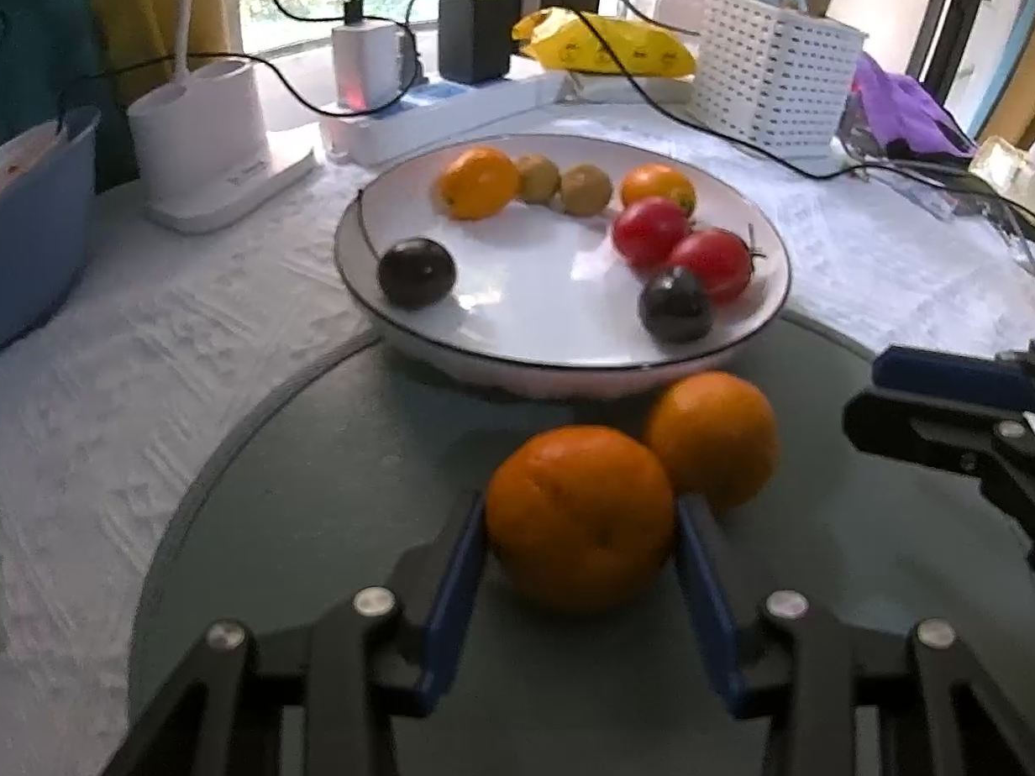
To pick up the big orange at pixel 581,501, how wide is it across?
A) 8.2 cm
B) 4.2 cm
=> B)
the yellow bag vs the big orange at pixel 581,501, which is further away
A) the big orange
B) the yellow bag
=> B)
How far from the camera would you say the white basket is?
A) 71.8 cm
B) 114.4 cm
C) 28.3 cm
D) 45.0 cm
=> C)
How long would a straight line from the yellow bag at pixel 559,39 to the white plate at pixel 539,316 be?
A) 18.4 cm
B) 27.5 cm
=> B)
